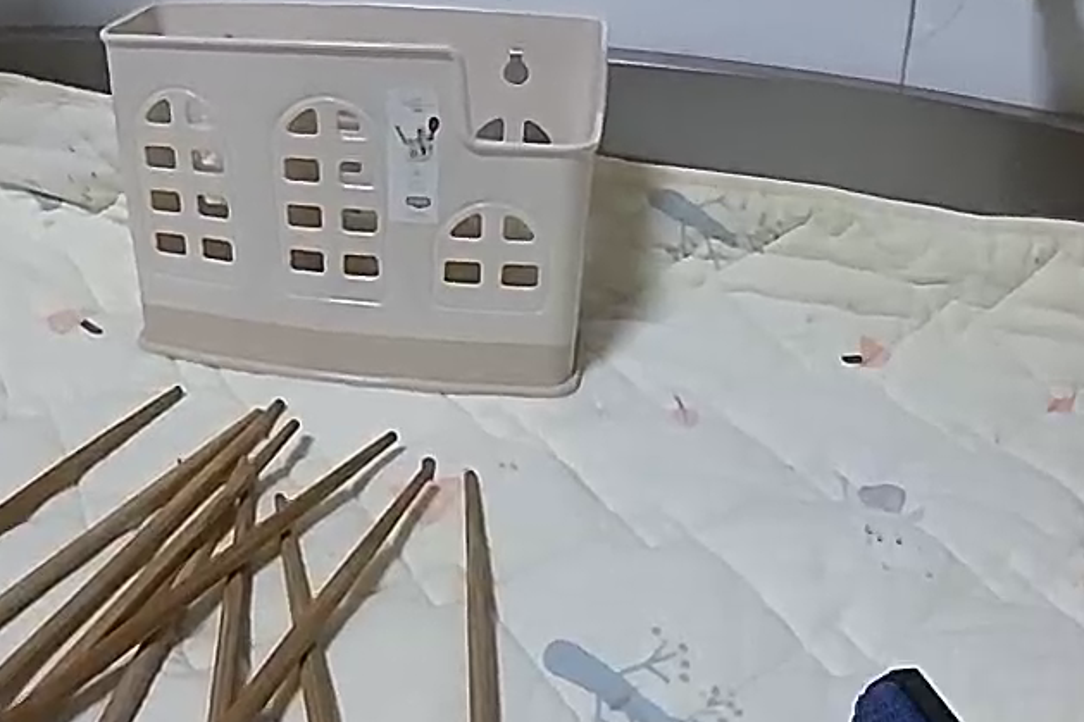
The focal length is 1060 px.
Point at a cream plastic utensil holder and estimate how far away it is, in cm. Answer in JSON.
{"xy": [350, 188], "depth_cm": 39.3}
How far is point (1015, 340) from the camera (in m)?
0.45
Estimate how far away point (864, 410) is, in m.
0.42
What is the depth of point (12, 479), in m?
0.38
